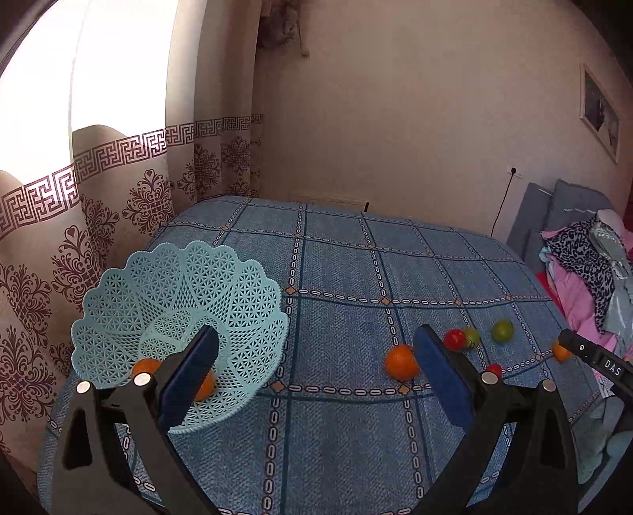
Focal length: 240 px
### Has the basket near x=119, y=301 got more than 20 in of space between it and the camera? Reply YES or NO.
NO.

### Which is nearer in depth, point x=169, y=134 or point x=145, y=280?
point x=145, y=280

### What is the depth value of point x=179, y=224 (inches)? Digits only.
15.4

### Guess how far point x=258, y=190 is from the lens. [inches] Digits only.
48.3

### Point x=366, y=69 and point x=182, y=243: which is further from the camera?
point x=366, y=69

### What's the distance to point x=322, y=163 from the camera position (inches)? Digits only.
46.5

